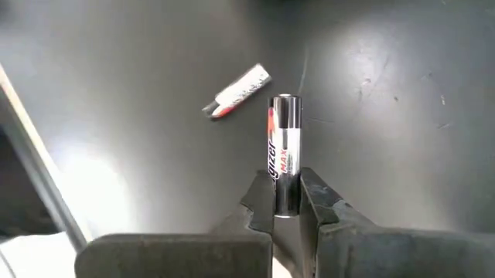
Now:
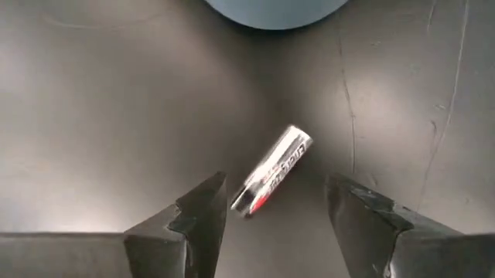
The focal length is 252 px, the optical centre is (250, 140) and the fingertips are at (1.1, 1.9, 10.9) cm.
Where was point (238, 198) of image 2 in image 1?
[209, 105]
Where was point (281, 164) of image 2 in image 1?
[244, 89]
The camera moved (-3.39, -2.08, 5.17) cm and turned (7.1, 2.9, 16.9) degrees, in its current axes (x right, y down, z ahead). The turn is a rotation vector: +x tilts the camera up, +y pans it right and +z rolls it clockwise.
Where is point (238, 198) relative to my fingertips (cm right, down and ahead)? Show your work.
Same point in image 1: (209, 105)
Lens distortion: small
With the camera's turn undone = (209, 105) rotated by (-7.1, -2.9, -16.9) degrees = (192, 151)
Disparity in y = 151 - 198 = -47 px
Pixels from centre = 151 - 140 = 11 px
Depth = (focal length × move down - pixels from centre × move ahead) / disparity = (252 × (-2.08) - 11 × 5.17) / (-47) = (-524.16 - 56.87) / (-47) = -581.03 / (-47) = 12.4 cm
Right of the camera = (x - centre x) × depth / focal length = (238 - 250) × 12.4 / 252 = -0.6 cm
Down from the camera = (y - centre y) × depth / focal length = (198 - 140) × 12.4 / 252 = 2.9 cm
Offset = (right, down, depth) - fingertips = (-0.6, 2.9, 12.4) - (1.1, 1.9, 10.9) = (-1.7, 1.0, 1.5) cm
Between the fingers? maybe
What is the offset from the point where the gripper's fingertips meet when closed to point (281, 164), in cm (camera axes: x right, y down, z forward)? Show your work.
Same point in image 1: (244, 89)
Lens distortion: small
With the camera's turn undone = (244, 89) rotated by (-7.1, -2.9, -16.9) degrees = (222, 126)
Disparity in x = 222 - 281 = -59 px
Pixels from centre = 222 - 250 = -28 px
Depth = (focal length × move right - pixels from centre × move ahead) / disparity = (252 × (-3.39) - (-28) × 5.17) / (-59) = (-854.28 - (-144.76)) / (-59) = -709.52 / (-59) = 12.0 cm
Right of the camera = (x - centre x) × depth / focal length = (281 - 250) × 12.0 / 252 = 1.5 cm
Down from the camera = (y - centre y) × depth / focal length = (164 - 140) × 12.0 / 252 = 1.1 cm
Offset = (right, down, depth) - fingertips = (1.5, 1.1, 12.0) - (1.1, 1.9, 10.9) = (0.4, -0.8, 1.1) cm
Between the fingers? maybe
